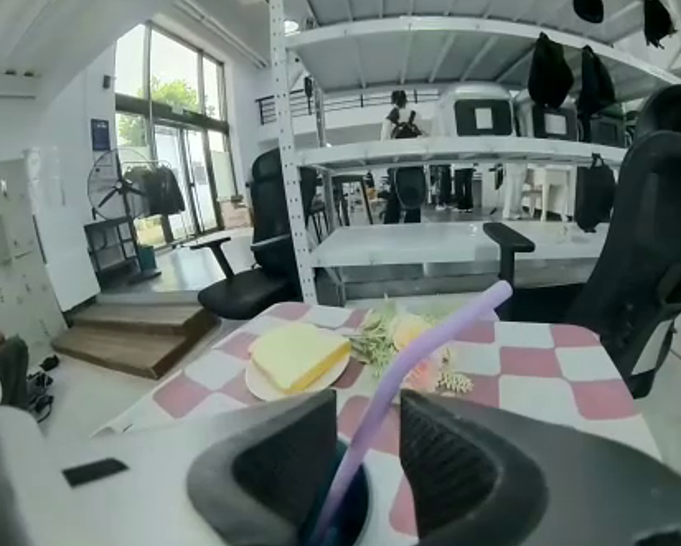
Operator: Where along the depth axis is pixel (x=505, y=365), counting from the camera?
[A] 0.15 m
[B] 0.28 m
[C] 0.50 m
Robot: [B] 0.28 m
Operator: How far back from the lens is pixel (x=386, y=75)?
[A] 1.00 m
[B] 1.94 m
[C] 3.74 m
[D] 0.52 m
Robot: [A] 1.00 m
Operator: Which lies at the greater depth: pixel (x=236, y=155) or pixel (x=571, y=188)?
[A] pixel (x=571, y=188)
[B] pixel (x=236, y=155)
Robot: [B] pixel (x=236, y=155)
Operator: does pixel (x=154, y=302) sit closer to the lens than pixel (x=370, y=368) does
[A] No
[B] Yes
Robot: [A] No
